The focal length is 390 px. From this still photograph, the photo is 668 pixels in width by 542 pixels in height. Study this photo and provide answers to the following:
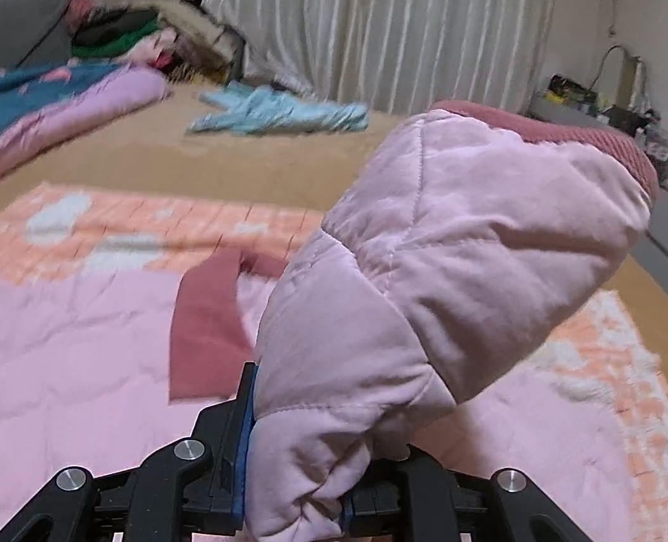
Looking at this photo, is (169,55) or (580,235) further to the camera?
(169,55)

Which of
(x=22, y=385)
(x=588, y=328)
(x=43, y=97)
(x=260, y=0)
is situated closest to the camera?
(x=22, y=385)

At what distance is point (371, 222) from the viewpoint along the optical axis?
90 millimetres

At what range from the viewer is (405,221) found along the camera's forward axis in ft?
0.27

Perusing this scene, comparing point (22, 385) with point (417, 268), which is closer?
point (417, 268)

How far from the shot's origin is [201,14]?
1.85m

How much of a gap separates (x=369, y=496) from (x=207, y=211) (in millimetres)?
509

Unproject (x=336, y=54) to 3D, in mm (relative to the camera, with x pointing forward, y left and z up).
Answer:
(2204, -48, 1385)

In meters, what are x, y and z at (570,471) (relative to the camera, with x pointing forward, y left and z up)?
(0.225, -0.186, -0.149)

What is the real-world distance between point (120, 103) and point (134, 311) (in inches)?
37.05

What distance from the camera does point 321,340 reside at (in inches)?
3.03

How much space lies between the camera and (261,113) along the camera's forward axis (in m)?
0.93

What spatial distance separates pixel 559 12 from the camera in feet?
6.30

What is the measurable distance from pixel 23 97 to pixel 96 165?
32.9 centimetres

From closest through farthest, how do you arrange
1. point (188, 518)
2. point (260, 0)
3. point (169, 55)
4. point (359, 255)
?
point (188, 518), point (359, 255), point (169, 55), point (260, 0)

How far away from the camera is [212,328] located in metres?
0.30

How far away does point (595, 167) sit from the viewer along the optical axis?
0.230 feet

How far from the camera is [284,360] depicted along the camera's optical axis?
0.267 ft

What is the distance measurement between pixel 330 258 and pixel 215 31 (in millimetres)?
2274

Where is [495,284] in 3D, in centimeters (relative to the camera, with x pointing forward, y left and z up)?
(6.7, -3.0, -0.2)

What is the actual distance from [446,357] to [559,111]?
8.495 ft
